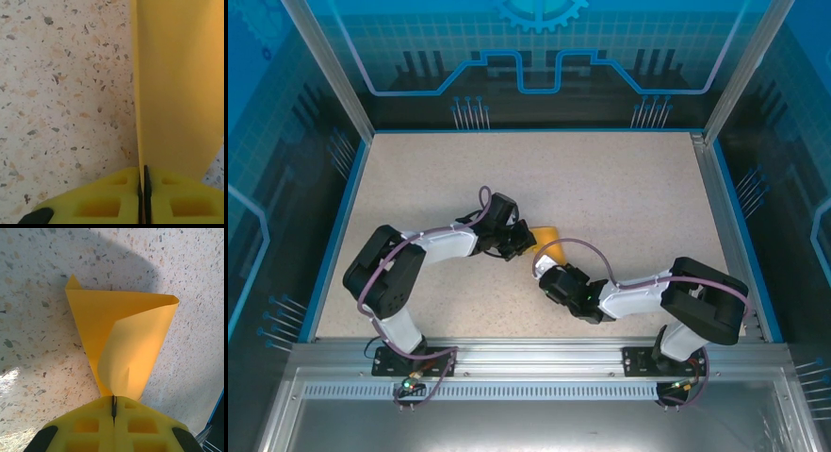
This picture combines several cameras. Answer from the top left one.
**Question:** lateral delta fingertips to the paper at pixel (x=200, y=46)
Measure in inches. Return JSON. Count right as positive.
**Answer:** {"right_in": 1.0}

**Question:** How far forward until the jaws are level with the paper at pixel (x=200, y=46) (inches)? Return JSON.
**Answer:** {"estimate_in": 1.9}

